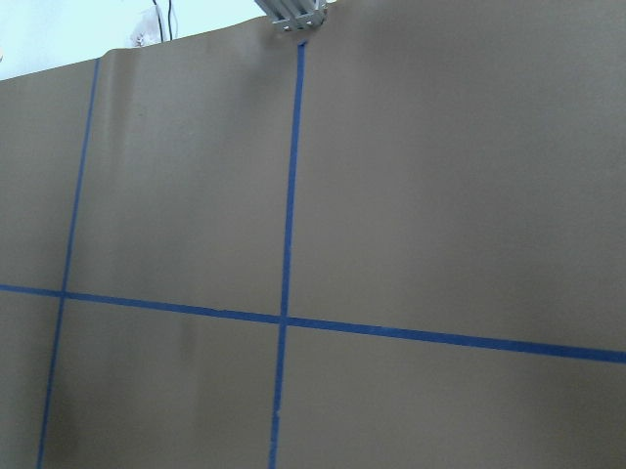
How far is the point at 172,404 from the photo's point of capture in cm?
56.4

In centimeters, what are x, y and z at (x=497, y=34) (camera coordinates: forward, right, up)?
(47.9, 19.6, 21.1)

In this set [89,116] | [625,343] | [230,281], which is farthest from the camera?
[89,116]

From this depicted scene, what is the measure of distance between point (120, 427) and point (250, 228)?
12.44 inches

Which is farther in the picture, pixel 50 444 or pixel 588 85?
pixel 50 444

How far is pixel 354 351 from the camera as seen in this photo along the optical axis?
480mm

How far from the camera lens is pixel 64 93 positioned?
77.4 cm

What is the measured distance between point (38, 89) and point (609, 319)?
92.1cm

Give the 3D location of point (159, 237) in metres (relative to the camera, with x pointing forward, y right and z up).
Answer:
(0.622, -0.211, -0.007)

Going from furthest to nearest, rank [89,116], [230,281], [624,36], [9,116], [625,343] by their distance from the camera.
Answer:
[9,116] > [89,116] > [230,281] > [624,36] > [625,343]

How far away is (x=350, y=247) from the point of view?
503 millimetres

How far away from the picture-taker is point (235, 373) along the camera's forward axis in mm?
535

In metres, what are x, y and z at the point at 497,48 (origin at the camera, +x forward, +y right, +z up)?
(0.477, 0.195, 0.196)

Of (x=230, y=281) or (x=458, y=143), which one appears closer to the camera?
(x=458, y=143)

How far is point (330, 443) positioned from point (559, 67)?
44.8 centimetres

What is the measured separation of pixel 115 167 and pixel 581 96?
61.3 centimetres

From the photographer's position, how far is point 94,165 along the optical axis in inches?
27.82

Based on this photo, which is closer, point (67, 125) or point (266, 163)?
point (266, 163)

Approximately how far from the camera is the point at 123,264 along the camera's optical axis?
0.642 meters

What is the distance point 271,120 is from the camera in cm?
58.0

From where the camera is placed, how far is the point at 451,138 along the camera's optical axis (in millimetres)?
479

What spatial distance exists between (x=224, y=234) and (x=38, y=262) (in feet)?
1.171

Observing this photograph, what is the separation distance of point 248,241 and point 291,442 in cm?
23.5
